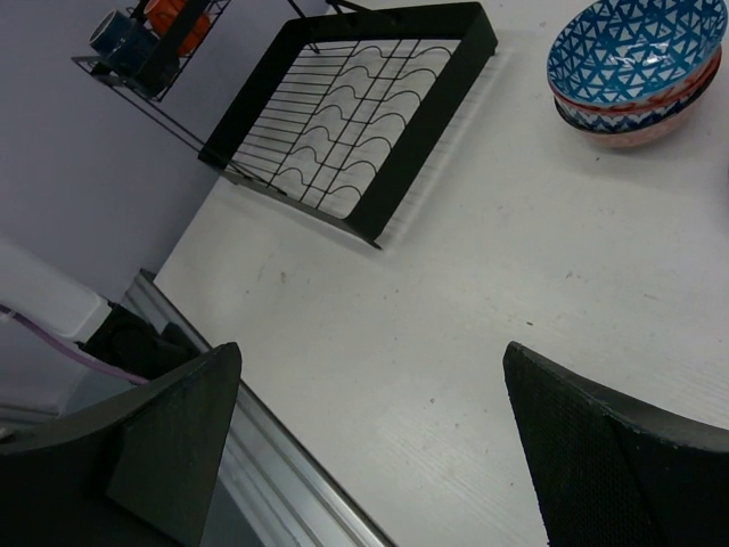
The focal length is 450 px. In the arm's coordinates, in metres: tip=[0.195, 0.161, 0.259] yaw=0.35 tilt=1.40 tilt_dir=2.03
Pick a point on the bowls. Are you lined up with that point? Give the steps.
Bowls: at (638, 68)
Where the gripper would land if lowered vertically: (561, 435)
Offset right in the picture ≈ 0.127 m
Offset up in the picture ≈ 0.275 m
Picture right, in the arm's axes = (cos(yaw), sin(yaw)) = (cos(0.35), sin(0.35)) = (0.939, 0.343)
Picture up, in the arm's axes = (-sin(yaw), cos(yaw)) = (-0.343, 0.939)
Move = offset right * picture right + offset up * picture up = 0.127 * (0.939, 0.343) + 0.275 * (-0.343, 0.939) = (0.025, 0.302) m
Goal = tip + move = (0.195, 0.161) + (0.025, 0.302) = (0.220, 0.463) m
Distance to move = sqrt(0.025^2 + 0.302^2) = 0.303 m
Lined up (within 0.02 m)? 0.303 >= 0.02, so no
